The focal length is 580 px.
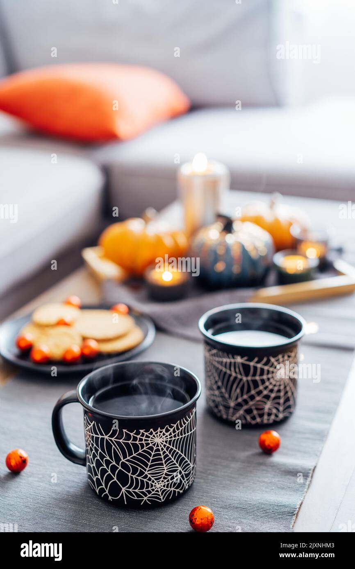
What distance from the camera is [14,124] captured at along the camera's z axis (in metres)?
2.23

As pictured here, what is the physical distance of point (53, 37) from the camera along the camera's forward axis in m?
2.45

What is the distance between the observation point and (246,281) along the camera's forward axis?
1.03 metres

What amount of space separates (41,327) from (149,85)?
1532 millimetres

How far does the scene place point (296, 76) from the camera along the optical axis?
2.33m

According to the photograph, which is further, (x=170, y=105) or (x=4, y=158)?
(x=170, y=105)

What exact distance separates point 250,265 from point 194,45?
1.61 meters

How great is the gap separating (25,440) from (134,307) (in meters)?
0.35

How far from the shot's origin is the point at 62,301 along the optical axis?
1.02 metres

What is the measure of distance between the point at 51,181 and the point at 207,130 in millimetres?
694

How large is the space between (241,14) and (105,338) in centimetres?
181

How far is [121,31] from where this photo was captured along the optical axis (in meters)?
2.37

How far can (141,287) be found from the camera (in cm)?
110

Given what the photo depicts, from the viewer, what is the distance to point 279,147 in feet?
6.14

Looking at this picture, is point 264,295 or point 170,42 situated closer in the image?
point 264,295

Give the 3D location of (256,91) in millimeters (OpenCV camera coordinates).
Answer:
(316, -779, 2316)

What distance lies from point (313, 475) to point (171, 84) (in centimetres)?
199

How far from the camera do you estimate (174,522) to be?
1.74ft

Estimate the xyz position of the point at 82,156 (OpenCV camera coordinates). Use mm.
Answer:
(-318, -429, 1923)

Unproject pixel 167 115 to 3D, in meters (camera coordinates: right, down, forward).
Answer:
(-0.04, -0.66, 2.26)
